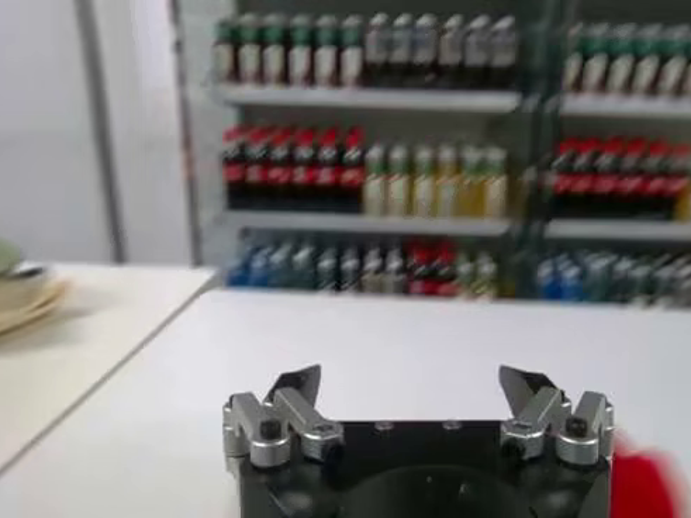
Going by depth from the camera, is pixel 515,204 the nearer one relative to pixel 120,161? Answer in JSON. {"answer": true}
What's the range from the camera to pixel 0,62 in m? Answer in JSON. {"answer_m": 1.98}
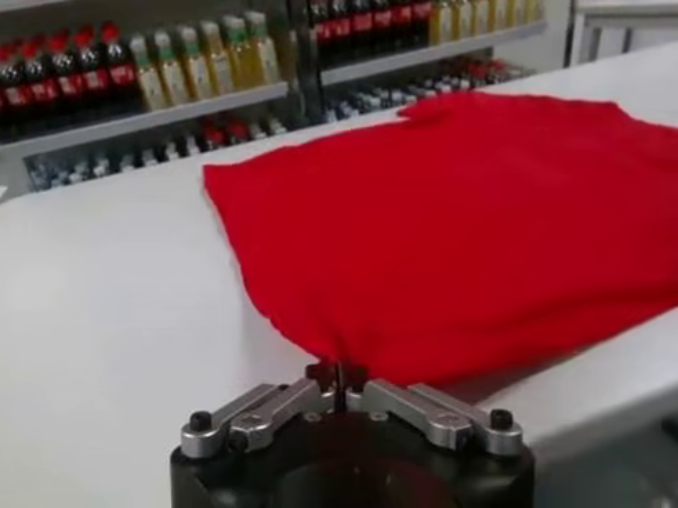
Going by depth from the camera, is pixel 343,111 the nearer one relative to the red shirt at 488,222? Answer in JSON. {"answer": false}
What's the range from the camera to pixel 274,351 in m? Answer in JSON. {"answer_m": 0.30}
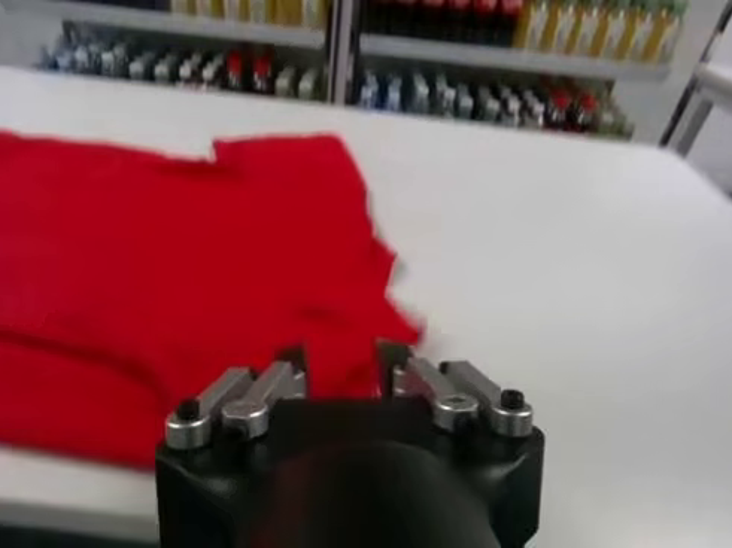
Going by depth from the camera, is pixel 55,213 the nearer one relative to the shirt at 94,319? Answer in JSON. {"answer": false}
What's the range from the camera to pixel 395,160 in m? Answer in JSON. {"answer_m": 0.58}
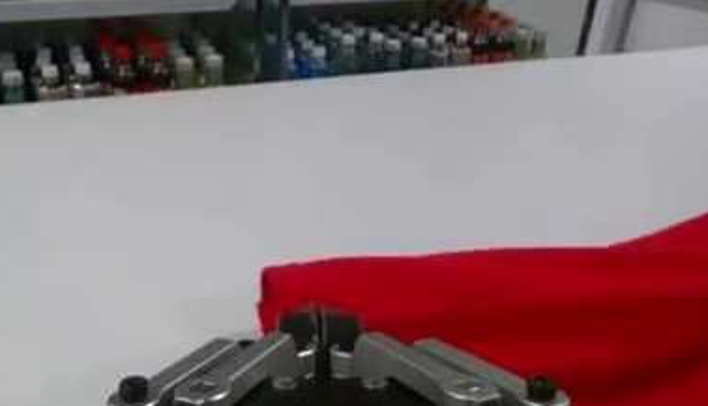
Going by depth from the camera, is pixel 111,203 the nearer one relative to pixel 512,49? Answer in JSON. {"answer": true}
What's the range from the camera to pixel 17,272 in m? Answer in JSON. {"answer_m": 0.30}
